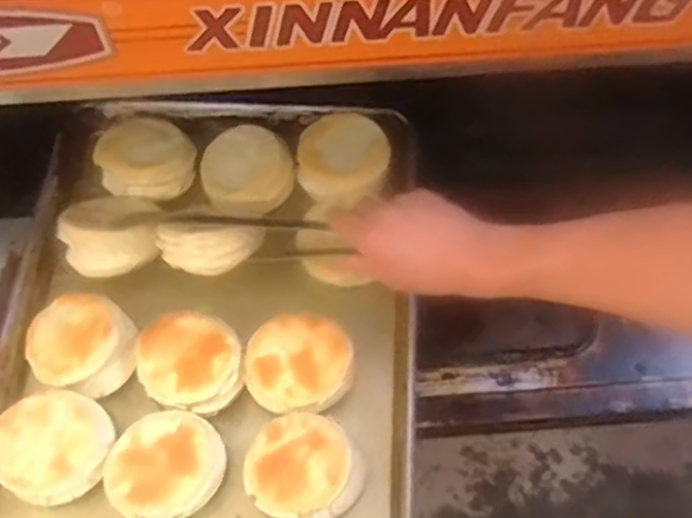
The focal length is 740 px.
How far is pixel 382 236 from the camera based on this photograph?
24.69 inches

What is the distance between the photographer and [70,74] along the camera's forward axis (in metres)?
0.530

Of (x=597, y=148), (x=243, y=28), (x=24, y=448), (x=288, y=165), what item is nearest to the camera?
(x=243, y=28)

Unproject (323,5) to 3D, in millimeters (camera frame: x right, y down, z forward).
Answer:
(-15, -170, 493)

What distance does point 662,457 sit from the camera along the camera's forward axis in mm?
1609

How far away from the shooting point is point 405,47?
52.8 centimetres

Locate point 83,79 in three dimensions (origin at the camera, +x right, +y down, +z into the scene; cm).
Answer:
(-19.1, -13.0, 53.5)

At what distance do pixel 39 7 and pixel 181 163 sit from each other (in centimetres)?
33.0

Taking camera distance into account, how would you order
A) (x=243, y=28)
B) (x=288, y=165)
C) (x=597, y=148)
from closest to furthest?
(x=243, y=28)
(x=288, y=165)
(x=597, y=148)

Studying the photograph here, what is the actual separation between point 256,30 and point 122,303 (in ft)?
1.301

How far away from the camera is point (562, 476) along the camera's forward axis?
5.242ft

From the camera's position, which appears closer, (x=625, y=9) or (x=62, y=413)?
(x=625, y=9)

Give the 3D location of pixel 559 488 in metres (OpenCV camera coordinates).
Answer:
(0.460, 0.495, 1.586)

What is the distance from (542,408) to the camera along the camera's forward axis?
0.730 m

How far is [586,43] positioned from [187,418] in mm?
462

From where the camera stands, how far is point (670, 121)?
867 mm

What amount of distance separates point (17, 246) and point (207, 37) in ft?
1.444

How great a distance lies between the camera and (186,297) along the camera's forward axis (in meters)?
0.800

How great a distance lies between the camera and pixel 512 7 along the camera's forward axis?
507 millimetres

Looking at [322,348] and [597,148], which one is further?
[597,148]

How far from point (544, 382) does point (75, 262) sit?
492mm

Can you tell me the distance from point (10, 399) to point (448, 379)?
0.431 m

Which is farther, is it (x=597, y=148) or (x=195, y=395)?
(x=597, y=148)
